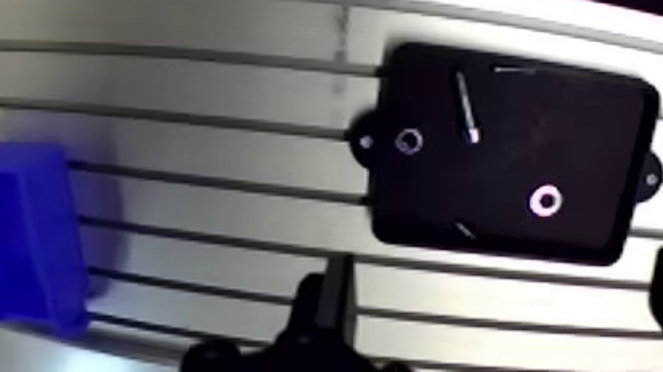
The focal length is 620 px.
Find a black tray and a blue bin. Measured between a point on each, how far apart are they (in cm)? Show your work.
Black tray: pixel (589, 127), depth ≈ 44.3 cm
Blue bin: pixel (8, 231), depth ≈ 48.1 cm
Offset across the image ≈ 50.5 cm
Depth offset = 48.1 - 44.3 = 3.8 cm
Total distance = √(offset across the image² + depth offset²) = √(50.5² + 3.8²) = 50.6 cm
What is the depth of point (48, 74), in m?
0.43
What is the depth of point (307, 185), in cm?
46.8
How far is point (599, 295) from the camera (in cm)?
50.2
